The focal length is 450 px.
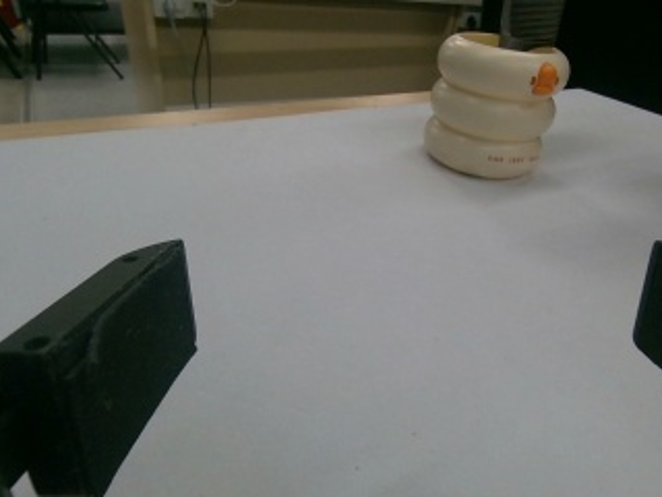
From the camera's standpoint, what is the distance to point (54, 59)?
320.9cm

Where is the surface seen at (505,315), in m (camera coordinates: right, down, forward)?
(0.090, 0.035, 0.225)

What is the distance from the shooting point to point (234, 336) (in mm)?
204

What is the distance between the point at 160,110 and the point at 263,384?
1.58 m

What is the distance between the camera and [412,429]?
16.8 centimetres

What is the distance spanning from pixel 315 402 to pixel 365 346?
3.7 centimetres

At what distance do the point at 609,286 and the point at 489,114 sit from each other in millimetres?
155

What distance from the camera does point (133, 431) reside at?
74 millimetres

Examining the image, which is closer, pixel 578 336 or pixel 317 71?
pixel 578 336

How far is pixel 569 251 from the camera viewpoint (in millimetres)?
281

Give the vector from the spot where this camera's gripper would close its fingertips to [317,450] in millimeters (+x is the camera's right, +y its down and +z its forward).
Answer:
(-23, 70, 50)

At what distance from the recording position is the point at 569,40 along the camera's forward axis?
94.9 cm

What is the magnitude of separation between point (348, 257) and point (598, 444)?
0.492 feet

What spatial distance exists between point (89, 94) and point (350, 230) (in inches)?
113.96

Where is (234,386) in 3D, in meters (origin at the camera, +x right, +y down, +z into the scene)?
(-0.038, 0.055, 0.182)

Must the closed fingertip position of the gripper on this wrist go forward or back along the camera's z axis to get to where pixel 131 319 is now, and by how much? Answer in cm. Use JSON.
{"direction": "back", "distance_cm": 3.7}

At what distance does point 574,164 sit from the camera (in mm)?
409

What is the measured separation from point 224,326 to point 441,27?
192.2cm

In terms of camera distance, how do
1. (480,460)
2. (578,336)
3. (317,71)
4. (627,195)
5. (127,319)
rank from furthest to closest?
1. (317,71)
2. (627,195)
3. (578,336)
4. (480,460)
5. (127,319)

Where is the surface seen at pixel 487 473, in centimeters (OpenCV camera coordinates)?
(5.5, 8.0, 15.5)

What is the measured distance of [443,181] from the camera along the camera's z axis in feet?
1.17

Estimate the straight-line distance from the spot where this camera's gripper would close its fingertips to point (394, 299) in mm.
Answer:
124

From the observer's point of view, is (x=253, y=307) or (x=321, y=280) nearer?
(x=253, y=307)

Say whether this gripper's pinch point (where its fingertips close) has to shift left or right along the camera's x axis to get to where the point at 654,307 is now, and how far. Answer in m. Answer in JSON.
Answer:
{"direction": "right", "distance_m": 0.050}

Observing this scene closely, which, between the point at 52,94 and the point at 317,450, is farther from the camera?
the point at 52,94

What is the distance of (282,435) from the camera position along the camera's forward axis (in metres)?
0.17

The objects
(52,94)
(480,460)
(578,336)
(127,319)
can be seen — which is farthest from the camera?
(52,94)
